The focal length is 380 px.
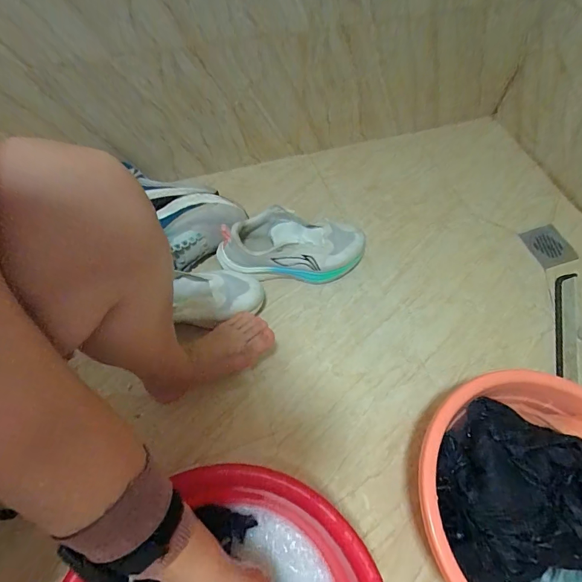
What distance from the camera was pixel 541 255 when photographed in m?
0.827

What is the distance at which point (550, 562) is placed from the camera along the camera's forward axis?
45.9cm

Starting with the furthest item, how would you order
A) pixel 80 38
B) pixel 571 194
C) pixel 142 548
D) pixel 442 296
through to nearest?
pixel 571 194, pixel 442 296, pixel 80 38, pixel 142 548

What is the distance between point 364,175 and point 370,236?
0.506 feet

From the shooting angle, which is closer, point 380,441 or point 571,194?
point 380,441

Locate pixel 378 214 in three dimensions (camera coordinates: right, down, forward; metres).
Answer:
(0.185, -0.164, 0.798)

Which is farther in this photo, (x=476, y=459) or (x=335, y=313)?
(x=335, y=313)

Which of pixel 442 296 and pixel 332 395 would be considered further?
pixel 442 296

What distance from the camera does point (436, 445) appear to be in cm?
50.4

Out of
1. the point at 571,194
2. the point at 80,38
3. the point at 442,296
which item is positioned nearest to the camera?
the point at 80,38

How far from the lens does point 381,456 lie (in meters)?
0.587

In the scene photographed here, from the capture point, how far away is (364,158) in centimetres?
83.1

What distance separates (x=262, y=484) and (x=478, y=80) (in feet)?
3.155

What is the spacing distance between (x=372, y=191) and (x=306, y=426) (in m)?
0.508

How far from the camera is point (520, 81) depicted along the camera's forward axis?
878 millimetres

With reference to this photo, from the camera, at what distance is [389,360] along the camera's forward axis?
2.188 feet

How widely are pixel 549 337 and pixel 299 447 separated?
0.513m

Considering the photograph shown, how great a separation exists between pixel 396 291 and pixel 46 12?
71.0 centimetres

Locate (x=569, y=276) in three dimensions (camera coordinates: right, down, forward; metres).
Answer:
(0.553, -0.029, 0.747)

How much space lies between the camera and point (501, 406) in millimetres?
559

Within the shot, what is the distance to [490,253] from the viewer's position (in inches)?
31.42

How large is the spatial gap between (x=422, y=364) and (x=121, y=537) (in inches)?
20.69

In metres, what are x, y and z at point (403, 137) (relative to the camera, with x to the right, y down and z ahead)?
(0.276, -0.375, 0.920)
